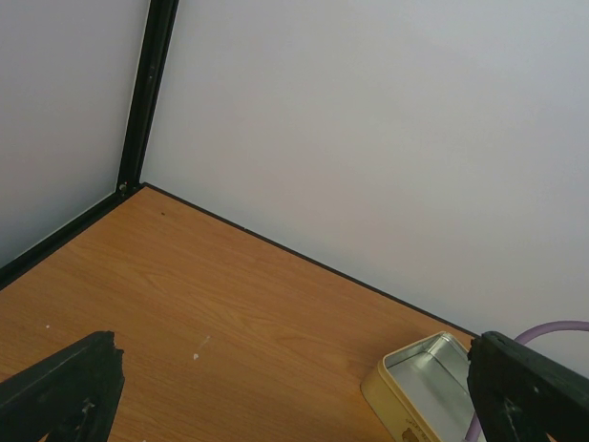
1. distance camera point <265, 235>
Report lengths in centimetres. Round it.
72 centimetres.
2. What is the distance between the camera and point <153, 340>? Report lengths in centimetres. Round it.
I'd estimate 43 centimetres.
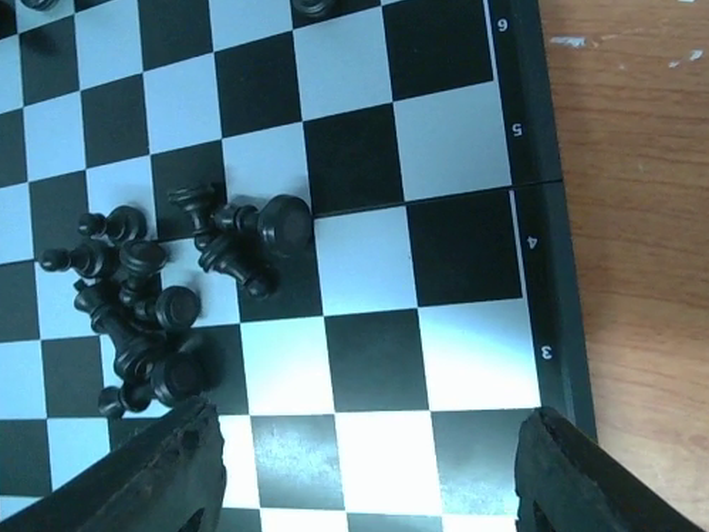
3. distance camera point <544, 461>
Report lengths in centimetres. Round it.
8 centimetres.
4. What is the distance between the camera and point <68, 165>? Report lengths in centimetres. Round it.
I'd estimate 22 centimetres.
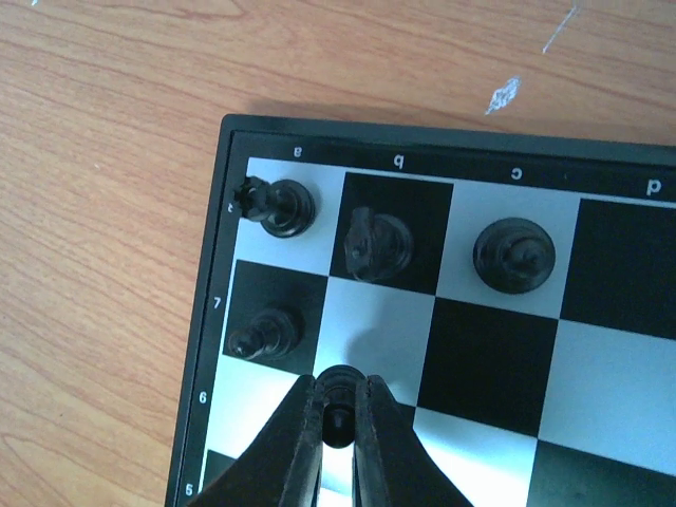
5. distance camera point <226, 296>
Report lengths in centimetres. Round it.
13 centimetres.
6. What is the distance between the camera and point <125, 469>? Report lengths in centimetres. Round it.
I'd estimate 16 centimetres.
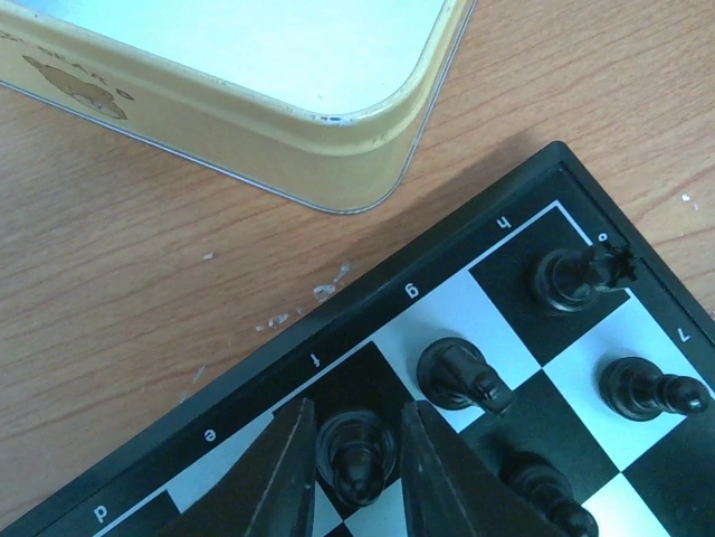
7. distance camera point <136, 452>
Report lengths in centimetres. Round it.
11 centimetres.
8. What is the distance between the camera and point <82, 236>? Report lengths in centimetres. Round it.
I'd estimate 14 centimetres.
